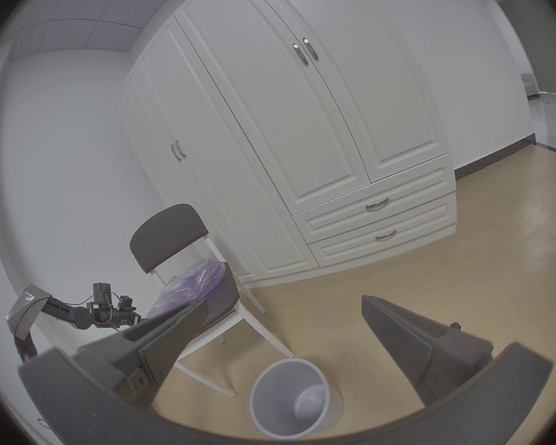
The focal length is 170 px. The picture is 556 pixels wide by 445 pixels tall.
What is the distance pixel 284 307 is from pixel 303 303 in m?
0.118

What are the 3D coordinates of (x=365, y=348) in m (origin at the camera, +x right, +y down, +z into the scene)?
(0.329, 0.483, 0.503)

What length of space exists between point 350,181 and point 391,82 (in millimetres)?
446

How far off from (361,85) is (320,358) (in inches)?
42.91

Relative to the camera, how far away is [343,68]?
0.461 m

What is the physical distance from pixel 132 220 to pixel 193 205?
48.6cm

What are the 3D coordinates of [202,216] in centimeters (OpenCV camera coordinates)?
(-47.4, -3.8, 99.6)

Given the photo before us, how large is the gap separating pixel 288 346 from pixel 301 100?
3.520ft

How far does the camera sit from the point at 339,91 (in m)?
0.512

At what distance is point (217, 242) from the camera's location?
3.534 feet

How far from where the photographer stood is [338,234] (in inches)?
31.92

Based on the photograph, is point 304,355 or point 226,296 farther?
point 304,355

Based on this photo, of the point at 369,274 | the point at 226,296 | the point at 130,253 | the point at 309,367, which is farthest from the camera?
the point at 130,253

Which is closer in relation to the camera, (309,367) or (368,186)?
(309,367)

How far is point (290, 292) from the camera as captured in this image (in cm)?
101.5

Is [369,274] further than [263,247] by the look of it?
No

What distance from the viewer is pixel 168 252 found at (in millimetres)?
703

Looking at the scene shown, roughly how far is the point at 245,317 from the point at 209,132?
0.818m

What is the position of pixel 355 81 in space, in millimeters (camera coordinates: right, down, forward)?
(292, -532, 474)

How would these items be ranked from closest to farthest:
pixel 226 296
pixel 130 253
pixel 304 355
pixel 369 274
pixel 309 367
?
pixel 309 367, pixel 226 296, pixel 304 355, pixel 369 274, pixel 130 253

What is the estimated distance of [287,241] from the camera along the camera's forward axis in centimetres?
91.6

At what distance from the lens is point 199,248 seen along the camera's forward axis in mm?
1163

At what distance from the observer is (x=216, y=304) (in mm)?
491
